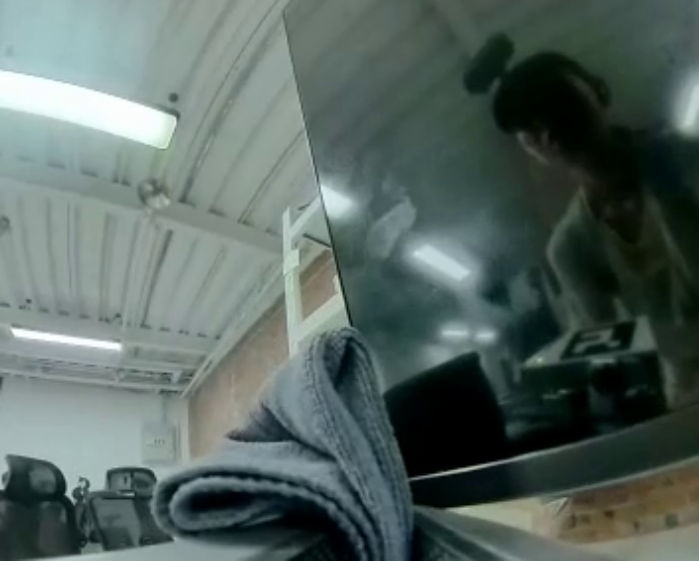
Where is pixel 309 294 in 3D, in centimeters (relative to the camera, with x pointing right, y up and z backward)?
(-29.7, -9.9, -227.2)

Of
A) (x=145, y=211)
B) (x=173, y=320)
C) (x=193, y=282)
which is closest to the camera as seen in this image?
(x=145, y=211)

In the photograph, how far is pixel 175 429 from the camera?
4126 mm

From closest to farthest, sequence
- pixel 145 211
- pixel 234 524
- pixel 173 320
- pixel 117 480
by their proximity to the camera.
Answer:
pixel 234 524
pixel 117 480
pixel 145 211
pixel 173 320

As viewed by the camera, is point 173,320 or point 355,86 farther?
point 173,320

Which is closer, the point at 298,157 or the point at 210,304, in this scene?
the point at 298,157

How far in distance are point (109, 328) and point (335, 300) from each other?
146.00 inches

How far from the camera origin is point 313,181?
7.384 ft

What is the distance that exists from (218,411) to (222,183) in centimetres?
260.4

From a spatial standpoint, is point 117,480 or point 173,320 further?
point 173,320

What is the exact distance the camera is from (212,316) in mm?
3486

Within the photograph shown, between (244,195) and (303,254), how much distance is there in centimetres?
62.7

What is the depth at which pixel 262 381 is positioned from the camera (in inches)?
98.93

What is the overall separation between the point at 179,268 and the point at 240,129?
1.51 meters

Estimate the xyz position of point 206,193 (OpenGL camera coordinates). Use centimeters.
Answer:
(-103.5, 66.9, -217.3)

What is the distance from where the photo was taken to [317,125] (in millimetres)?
232

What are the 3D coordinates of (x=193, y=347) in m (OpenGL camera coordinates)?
(-2.103, -0.811, -3.731)

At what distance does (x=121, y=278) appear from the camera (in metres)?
2.65

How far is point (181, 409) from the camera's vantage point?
4.34 meters

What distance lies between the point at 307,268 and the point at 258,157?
88.0cm

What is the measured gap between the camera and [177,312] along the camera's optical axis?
3286 millimetres

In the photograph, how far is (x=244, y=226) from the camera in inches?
96.23

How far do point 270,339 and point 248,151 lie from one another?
150.1cm
